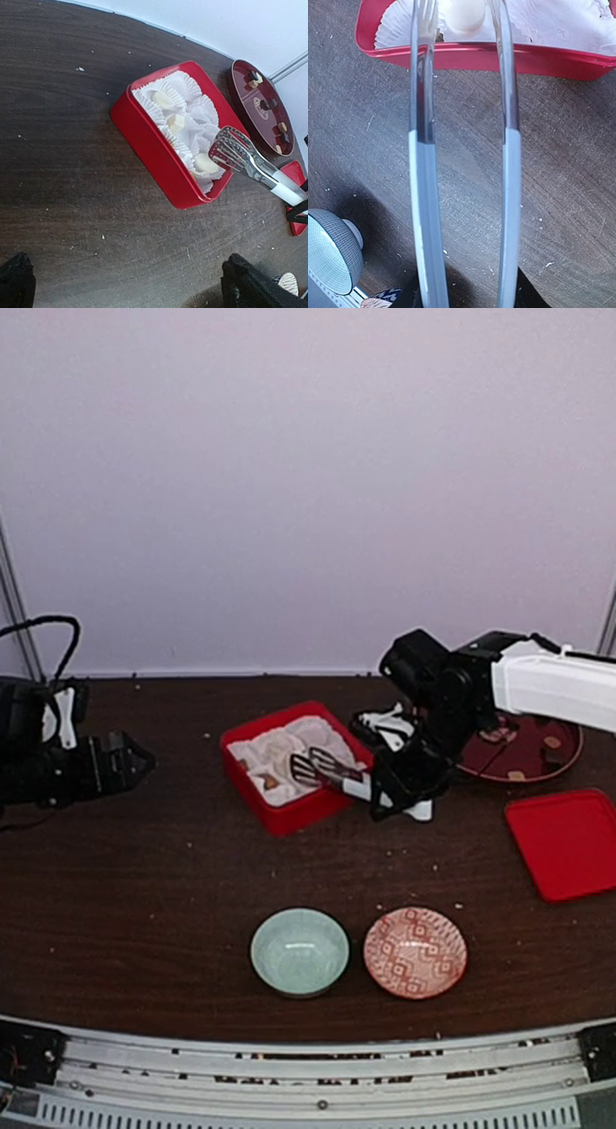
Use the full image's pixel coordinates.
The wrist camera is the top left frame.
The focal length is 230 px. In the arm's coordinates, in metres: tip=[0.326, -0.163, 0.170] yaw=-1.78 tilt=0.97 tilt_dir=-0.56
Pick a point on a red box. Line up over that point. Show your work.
Red box: pixel (155, 150)
Spot straight below the gripper: (60, 259)
Gap right in the picture ~ 0.097 m
Gap up in the picture ~ 0.133 m
Picture right, in the arm's axes = (cos(yaw), sin(yaw)) = (cos(-1.78), sin(-1.78)) = (-0.208, -0.978)
Picture up, in the arm's axes = (-sin(yaw), cos(yaw)) = (0.978, -0.208)
Move = gap right * picture right + gap up * picture up = 0.097 * (-0.208, -0.978) + 0.133 * (0.978, -0.208) = (0.110, -0.123) m
New position = tip + move = (0.326, -0.163) + (0.110, -0.123) = (0.436, -0.286) m
Length of the move = sqrt(0.110**2 + (-0.123)**2) = 0.165 m
Lined up to begin with (within 0.02 m)? 0.165 >= 0.02, so no
